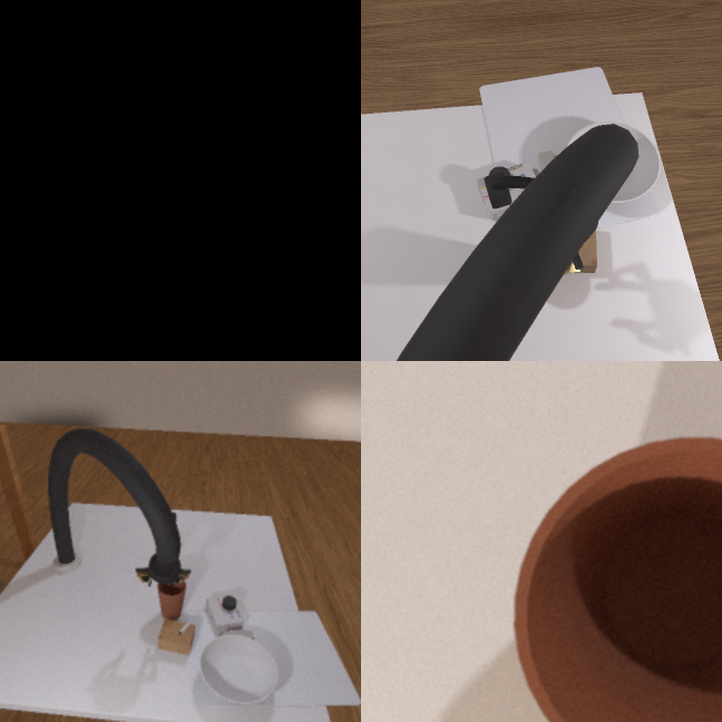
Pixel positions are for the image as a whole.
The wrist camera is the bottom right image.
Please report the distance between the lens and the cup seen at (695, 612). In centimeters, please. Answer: Approximately 28.8 cm
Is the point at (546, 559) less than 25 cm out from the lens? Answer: Yes
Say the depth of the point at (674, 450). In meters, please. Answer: Approximately 0.186 m
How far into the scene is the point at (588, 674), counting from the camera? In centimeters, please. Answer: Approximately 22.9 cm
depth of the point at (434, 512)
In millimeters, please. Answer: Approximately 305 mm
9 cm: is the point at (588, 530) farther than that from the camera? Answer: Yes
